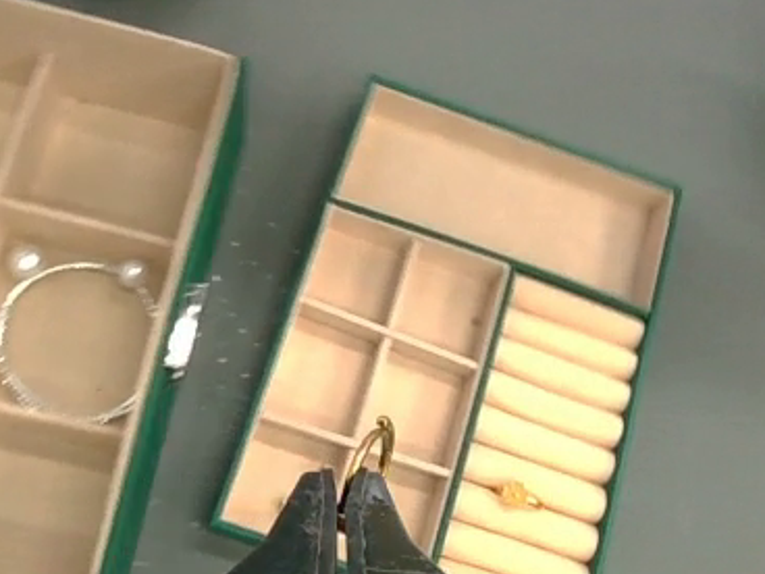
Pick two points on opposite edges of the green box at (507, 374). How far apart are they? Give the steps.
True size ≈ 15.5 cm
Endpoints: (289, 301), (630, 415)
Size in pixels = sqrt((630 - 289)^2 + (415 - 301)^2) = 360 px
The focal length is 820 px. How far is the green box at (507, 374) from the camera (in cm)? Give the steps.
Distance = focal length * true size / size in pixels = 820 * 15.5 / 360 = 35.3 cm
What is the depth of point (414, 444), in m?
0.346
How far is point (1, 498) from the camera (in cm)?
31.9
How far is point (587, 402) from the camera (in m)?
0.349
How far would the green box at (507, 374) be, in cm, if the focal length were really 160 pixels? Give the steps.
Distance = focal length * true size / size in pixels = 160 * 15.5 / 360 = 6.9 cm
